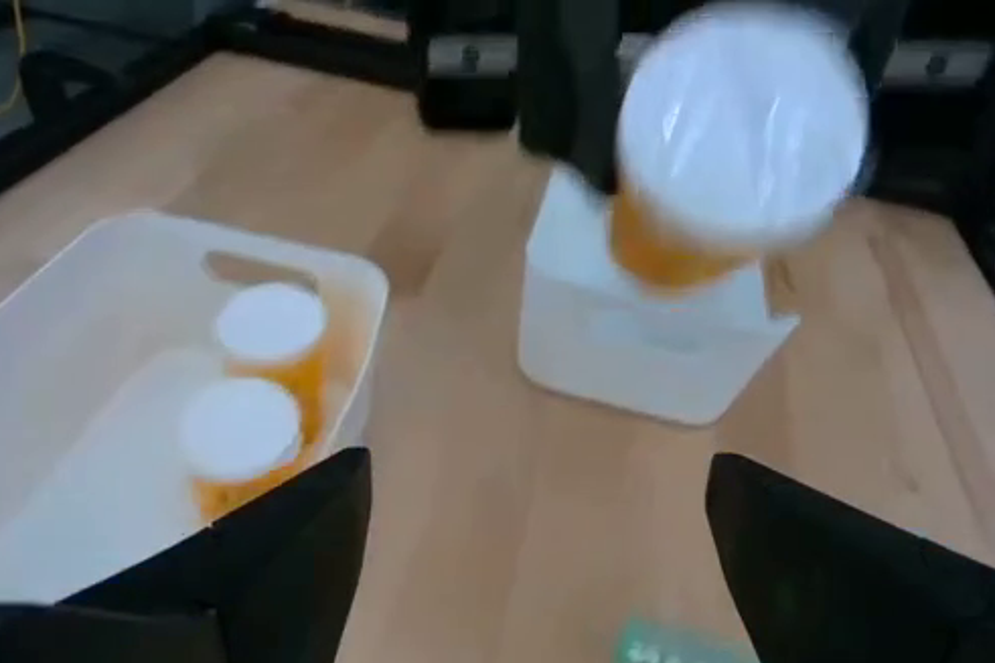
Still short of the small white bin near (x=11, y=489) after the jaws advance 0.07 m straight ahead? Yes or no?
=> Yes
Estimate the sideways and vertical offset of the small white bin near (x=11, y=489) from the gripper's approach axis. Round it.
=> Left by 0.21 m / down by 0.08 m
